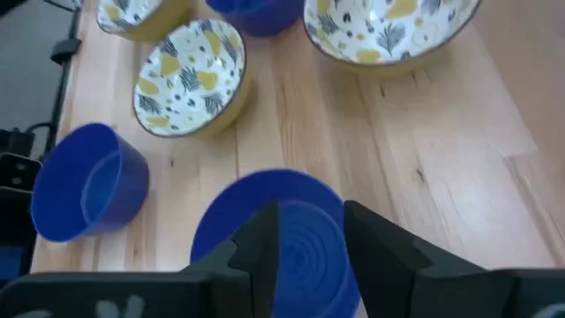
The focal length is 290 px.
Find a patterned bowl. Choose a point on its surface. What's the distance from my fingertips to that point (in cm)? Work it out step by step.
Where the fingertips would meet: at (311, 209), depth: about 10.9 cm
Patterned bowl: at (142, 20), depth: about 30.3 cm
Forward = object depth - fingertip depth = 30.3 - 10.9 = 19.4 cm
Right of the fingertips: about -16.1 cm
Down from the fingertips: about -16.7 cm
Distance = sqrt(forward^2 + right^2 + down^2) = sqrt(19.4^2 + (-16.1)^2 + (-16.7)^2) = 30.2 cm
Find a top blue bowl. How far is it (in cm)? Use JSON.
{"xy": [316, 292], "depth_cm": 20.5}
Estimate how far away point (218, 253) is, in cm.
6.6
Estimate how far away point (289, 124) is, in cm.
26.0
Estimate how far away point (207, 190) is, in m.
0.270
